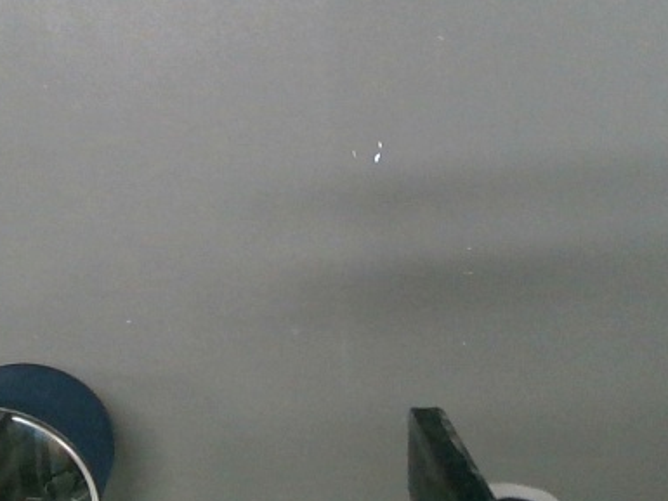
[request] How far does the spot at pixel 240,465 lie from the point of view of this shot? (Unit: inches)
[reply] 24.7
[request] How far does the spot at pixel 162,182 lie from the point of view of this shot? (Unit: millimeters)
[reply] 537
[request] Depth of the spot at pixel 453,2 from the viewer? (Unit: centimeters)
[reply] 51.3
